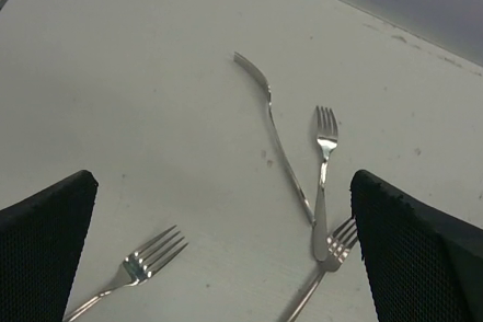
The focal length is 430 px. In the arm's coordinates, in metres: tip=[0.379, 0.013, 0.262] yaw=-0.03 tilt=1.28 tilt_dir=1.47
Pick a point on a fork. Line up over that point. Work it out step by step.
Fork: pixel (152, 256)
Where the gripper would land: (158, 276)
Error right in the picture ≈ -0.007 m
Error up in the picture ≈ 0.017 m
Picture right, in the arm's axes = (cos(yaw), sin(yaw)) = (cos(-0.03), sin(-0.03)) = (1.000, -0.030)
Picture up, in the arm's axes = (-sin(yaw), cos(yaw)) = (0.030, 1.000)
Move = error right · picture right + error up · picture up = -0.007 · (1.000, -0.030) + 0.017 · (0.030, 1.000) = (-0.006, 0.017) m
Goal = tip + move = (0.379, 0.013) + (-0.006, 0.017) = (0.373, 0.030) m
Length of the move = √((-0.006)² + 0.017²) = 0.018 m
Lined up before moving (within 0.02 m)? 0.018 < 0.02, so yes
